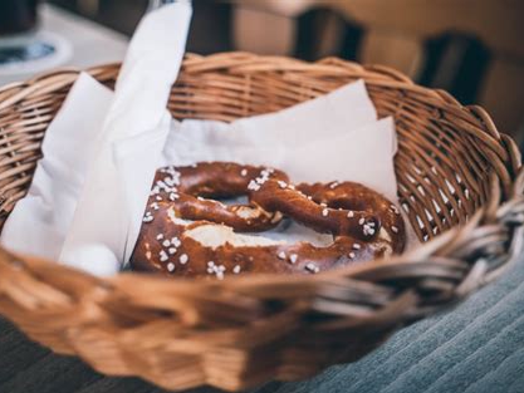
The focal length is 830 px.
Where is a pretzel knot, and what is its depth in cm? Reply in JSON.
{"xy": [272, 200], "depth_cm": 47.1}
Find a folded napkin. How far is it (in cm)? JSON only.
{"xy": [58, 173], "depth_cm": 48.5}
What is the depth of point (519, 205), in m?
0.375
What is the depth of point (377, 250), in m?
0.444
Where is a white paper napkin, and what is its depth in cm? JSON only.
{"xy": [297, 157], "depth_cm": 52.0}
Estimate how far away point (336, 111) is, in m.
0.508
